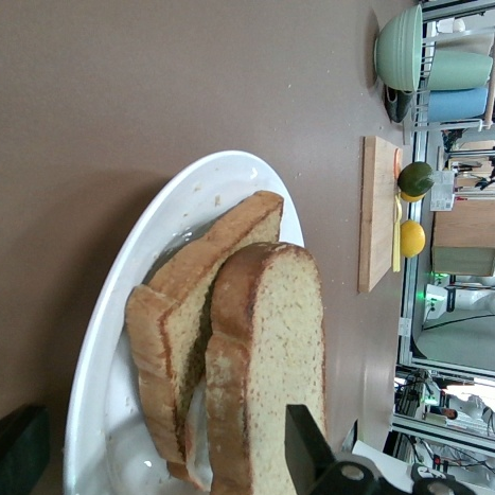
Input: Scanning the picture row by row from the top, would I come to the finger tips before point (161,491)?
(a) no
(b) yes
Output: (b)
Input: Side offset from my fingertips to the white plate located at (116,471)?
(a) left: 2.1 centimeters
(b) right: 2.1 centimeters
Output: (a)
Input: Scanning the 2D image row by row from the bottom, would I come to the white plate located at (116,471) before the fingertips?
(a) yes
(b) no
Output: (a)
